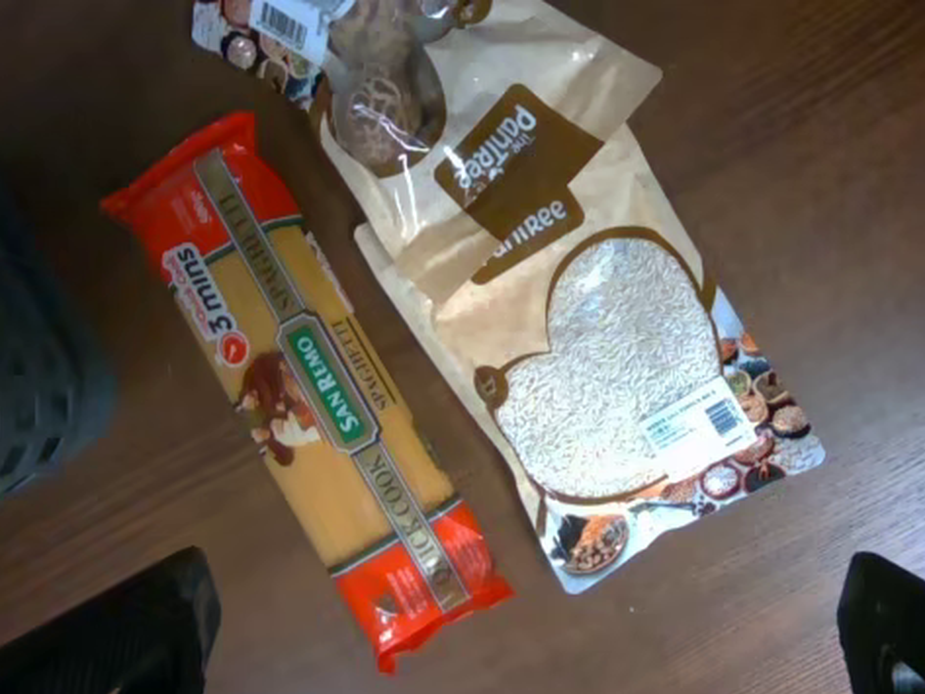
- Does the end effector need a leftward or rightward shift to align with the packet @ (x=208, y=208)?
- left
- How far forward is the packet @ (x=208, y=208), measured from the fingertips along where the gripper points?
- 27.0 centimetres
